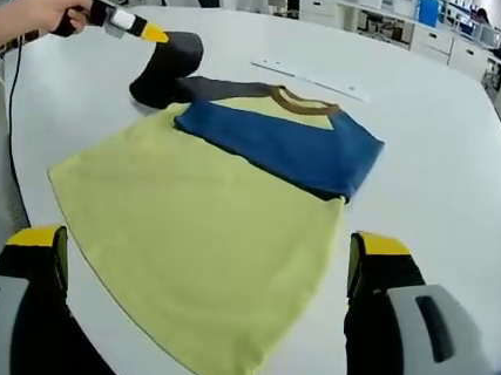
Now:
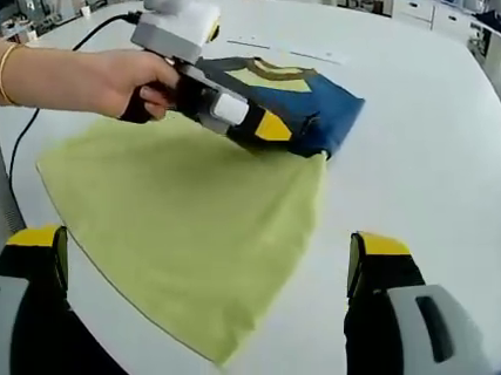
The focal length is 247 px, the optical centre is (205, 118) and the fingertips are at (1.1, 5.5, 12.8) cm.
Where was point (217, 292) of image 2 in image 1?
[228, 326]
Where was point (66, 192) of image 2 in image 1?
[78, 208]
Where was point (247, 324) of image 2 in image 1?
[256, 359]
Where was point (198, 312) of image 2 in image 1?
[208, 343]
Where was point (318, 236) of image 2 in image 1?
[330, 278]
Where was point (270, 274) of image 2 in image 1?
[281, 312]
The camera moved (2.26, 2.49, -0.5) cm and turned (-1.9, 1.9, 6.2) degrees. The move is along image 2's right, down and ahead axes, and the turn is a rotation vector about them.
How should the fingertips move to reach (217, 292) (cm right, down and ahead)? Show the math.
Same point in image 1: (228, 326)
Lens distortion: too large to triangulate
Depth by eye ≈ 16.1 cm
Right of the camera ≈ 1.0 cm
Down from the camera ≈ 13.9 cm
From the fingertips = (right, down, depth) − fingertips = (1.0, 13.9, 16.1) − (1.1, 5.5, 12.8) = (-0.1, 8.4, 3.3) cm
Would closing now pinch that exact spot? no
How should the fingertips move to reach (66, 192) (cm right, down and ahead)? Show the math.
Same point in image 1: (78, 208)
Lens distortion: too large to triangulate
Depth by eye ≈ 26.6 cm
Right of the camera ≈ -17.5 cm
Down from the camera ≈ 9.4 cm
From the fingertips = (right, down, depth) − fingertips = (-17.5, 9.4, 26.6) − (1.1, 5.5, 12.8) = (-18.6, 3.9, 13.8) cm
Would closing now pinch that exact spot? no
